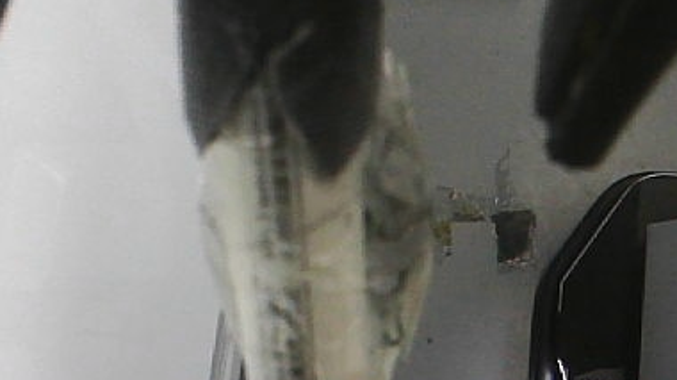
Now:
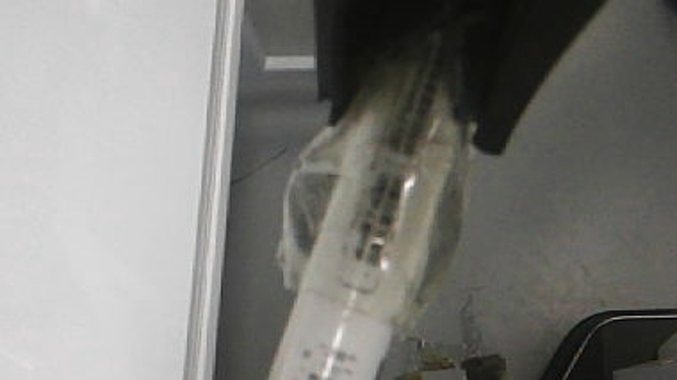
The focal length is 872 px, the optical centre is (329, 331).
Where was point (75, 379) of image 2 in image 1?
[147, 109]
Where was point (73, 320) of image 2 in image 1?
[148, 49]
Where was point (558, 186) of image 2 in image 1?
hidden
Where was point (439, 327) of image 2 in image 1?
[472, 178]
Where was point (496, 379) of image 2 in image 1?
[525, 235]
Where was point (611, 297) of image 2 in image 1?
[651, 159]
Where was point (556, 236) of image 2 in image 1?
hidden
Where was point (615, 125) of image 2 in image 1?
out of view
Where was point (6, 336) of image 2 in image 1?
[84, 50]
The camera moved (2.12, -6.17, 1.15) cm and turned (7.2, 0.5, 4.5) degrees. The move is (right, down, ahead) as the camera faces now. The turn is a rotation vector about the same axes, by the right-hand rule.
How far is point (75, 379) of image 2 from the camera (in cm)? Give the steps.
Match in image 1: (147, 109)
Lens distortion: small
With the camera's turn undone = (147, 109) rotated by (-7.2, -0.5, -4.5) degrees = (131, 237)
Parallax in y = 237 - 379 = -142 px
Pixels from centre = 237 - 331 = -94 px
Depth = (focal length · move down - pixels from centre · move ahead) / parallax = (872 · (-6.17) - (-94) · 1.15) / (-142) = (-5380.24 - (-108.1)) / (-142) = -5272.14 / (-142) = 37.1 cm
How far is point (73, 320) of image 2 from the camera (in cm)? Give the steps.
Match in image 1: (148, 49)
Lens distortion: small
With the camera's turn undone = (148, 49) rotated by (-7.2, -0.5, -4.5) degrees = (129, 180)
Parallax in y = 180 - 320 = -140 px
Pixels from centre = 180 - 331 = -151 px
Depth = (focal length · move down - pixels from centre · move ahead) / parallax = (872 · (-6.17) - (-151) · 1.15) / (-140) = (-5380.24 - (-173.65)) / (-140) = -5206.59 / (-140) = 37.2 cm
